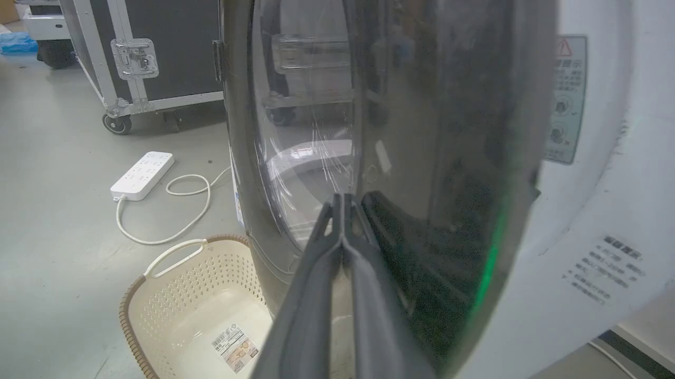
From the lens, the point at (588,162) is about 15.9 centimetres away.
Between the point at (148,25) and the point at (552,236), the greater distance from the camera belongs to the point at (148,25).
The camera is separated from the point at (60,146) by 93.4 centimetres.
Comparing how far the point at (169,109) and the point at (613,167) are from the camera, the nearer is the point at (613,167).
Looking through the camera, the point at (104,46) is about 76.7 centimetres away.
